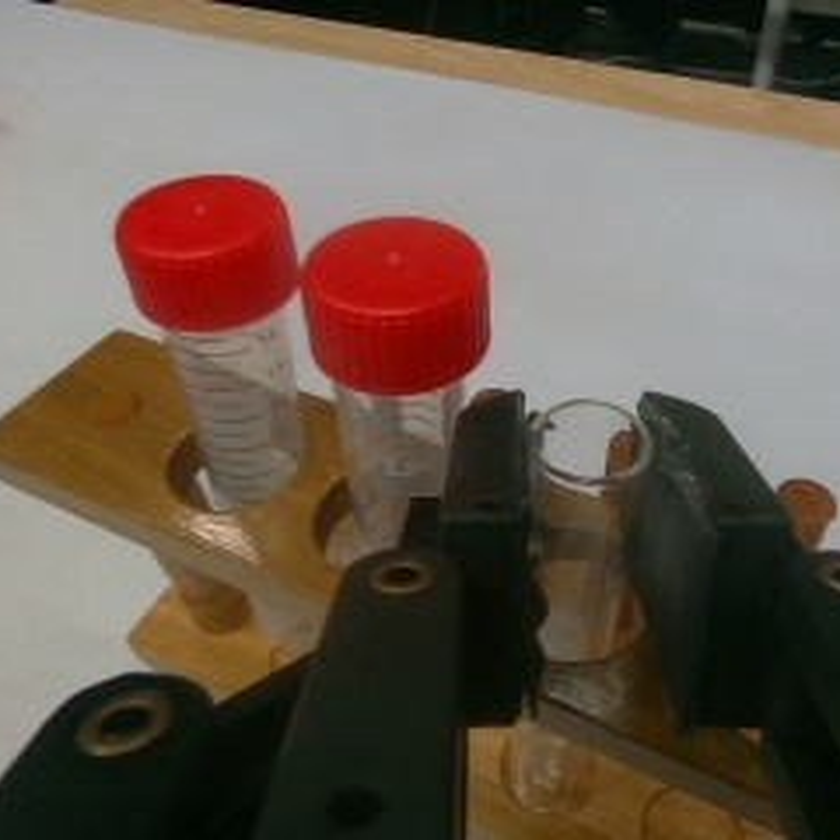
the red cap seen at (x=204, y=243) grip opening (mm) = 19
